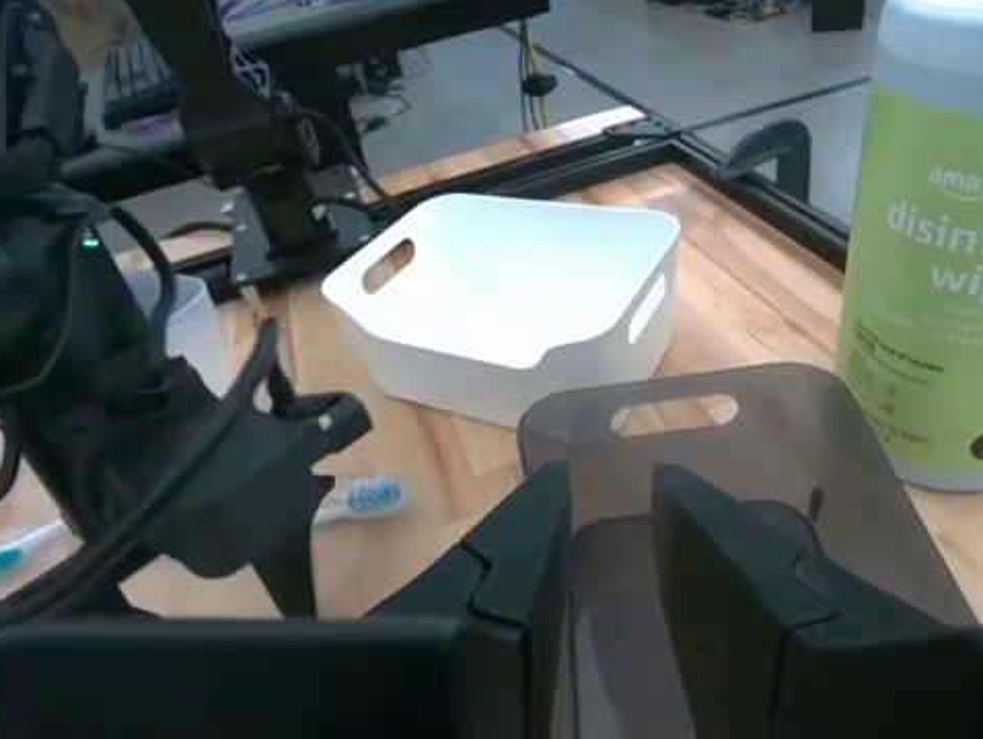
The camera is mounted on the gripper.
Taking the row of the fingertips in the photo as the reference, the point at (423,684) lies below it.
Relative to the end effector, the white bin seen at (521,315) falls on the left.
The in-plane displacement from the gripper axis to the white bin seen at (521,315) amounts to 0.039 metres to the left and 0.077 metres down.
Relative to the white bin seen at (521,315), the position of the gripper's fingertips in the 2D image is lower.
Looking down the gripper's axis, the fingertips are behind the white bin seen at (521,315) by 0.373 metres.
